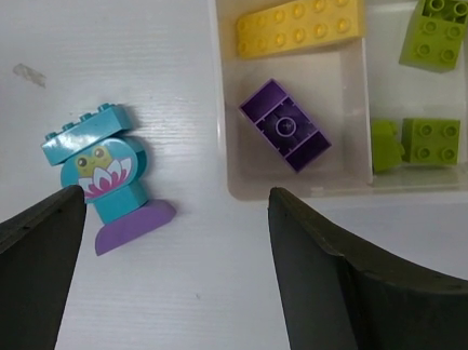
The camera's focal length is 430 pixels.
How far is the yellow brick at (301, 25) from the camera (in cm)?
27.4
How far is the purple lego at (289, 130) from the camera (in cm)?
30.1
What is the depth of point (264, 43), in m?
0.30
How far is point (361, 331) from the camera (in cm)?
6.8
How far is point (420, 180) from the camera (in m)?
0.26
